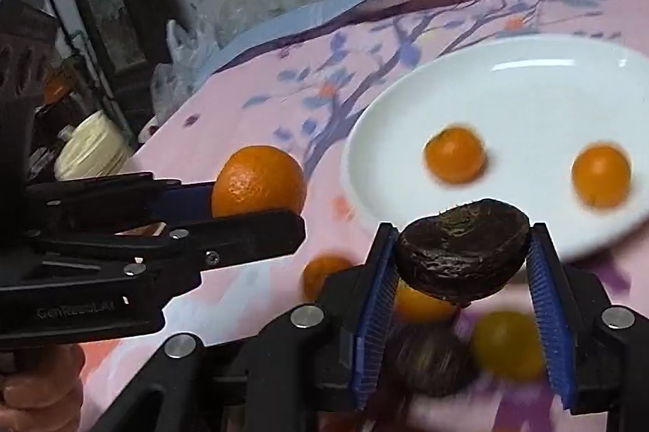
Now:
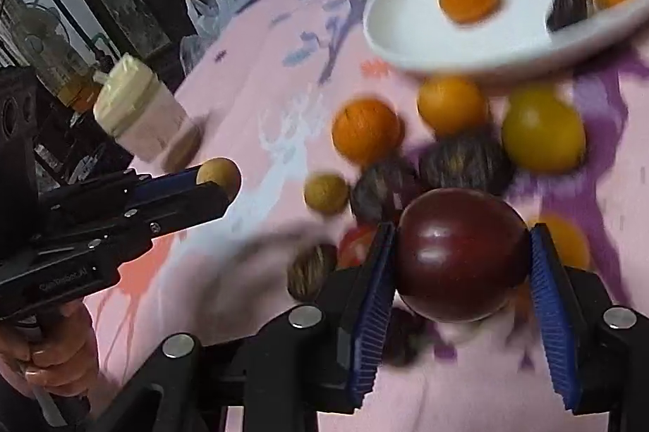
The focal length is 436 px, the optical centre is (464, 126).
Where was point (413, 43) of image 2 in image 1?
[390, 190]
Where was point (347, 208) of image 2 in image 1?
hidden
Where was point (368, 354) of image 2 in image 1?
on the gripper
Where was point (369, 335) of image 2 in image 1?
on the gripper
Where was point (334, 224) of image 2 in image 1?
hidden
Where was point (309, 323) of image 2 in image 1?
on the gripper
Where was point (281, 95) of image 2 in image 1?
hidden
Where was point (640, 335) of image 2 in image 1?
on the gripper
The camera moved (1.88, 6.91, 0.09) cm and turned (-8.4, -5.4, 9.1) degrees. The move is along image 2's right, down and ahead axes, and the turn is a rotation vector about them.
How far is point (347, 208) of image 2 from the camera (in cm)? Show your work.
Match in image 1: hidden, so can't triangulate
Depth ≈ 24.8 cm
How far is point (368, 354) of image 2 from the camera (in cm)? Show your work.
Match in image 1: it moves with the camera, so can't triangulate
Depth ≈ 7.6 cm
